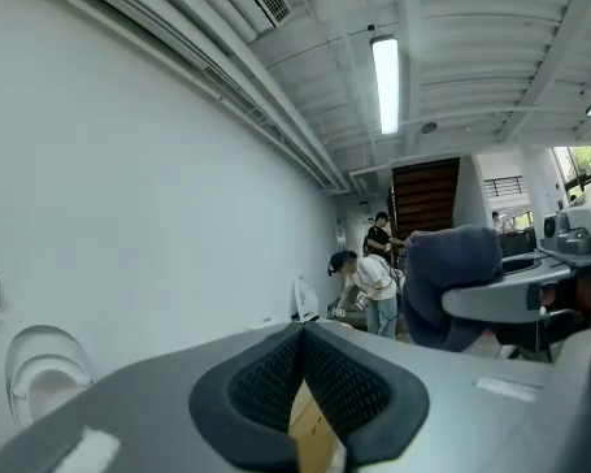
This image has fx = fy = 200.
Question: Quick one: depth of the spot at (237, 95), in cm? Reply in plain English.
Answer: 147 cm.

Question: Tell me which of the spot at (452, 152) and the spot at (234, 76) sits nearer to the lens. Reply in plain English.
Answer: The spot at (234, 76) is closest.

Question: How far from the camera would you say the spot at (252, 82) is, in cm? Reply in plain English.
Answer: Around 124 cm.

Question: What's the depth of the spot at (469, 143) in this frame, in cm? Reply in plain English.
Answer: Around 213 cm.

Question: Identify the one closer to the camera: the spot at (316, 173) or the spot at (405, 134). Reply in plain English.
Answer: Going with the spot at (405, 134).

